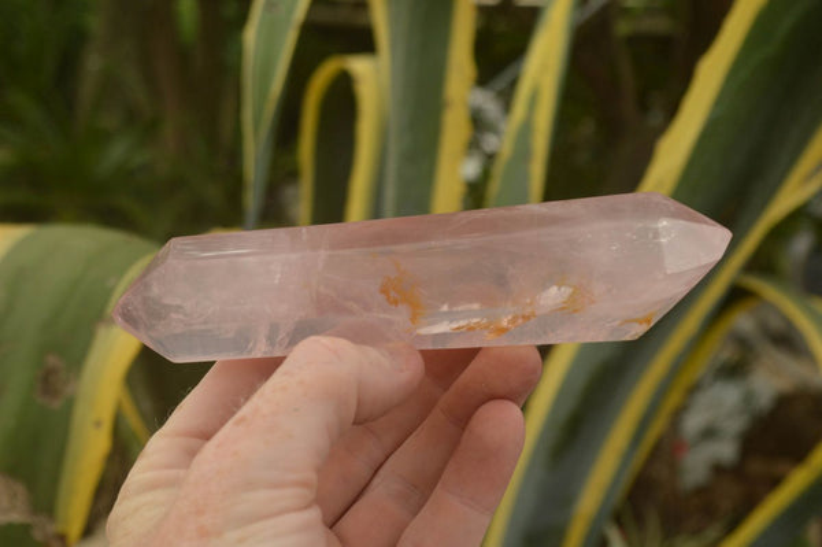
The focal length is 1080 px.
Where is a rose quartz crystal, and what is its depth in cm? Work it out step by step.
Position in the image: (426, 281)
Opposite edges: (114, 314), (722, 248)
Apparent size = sqrt((722 - 114)**2 + (314 - 248)**2) = 612 px
True size ~ 14.7 cm
Depth = focal length * true size / apparent size = 1080 * 14.7 / 612 = 25.9 cm
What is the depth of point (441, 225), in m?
0.259
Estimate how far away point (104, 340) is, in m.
0.324
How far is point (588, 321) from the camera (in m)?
0.264
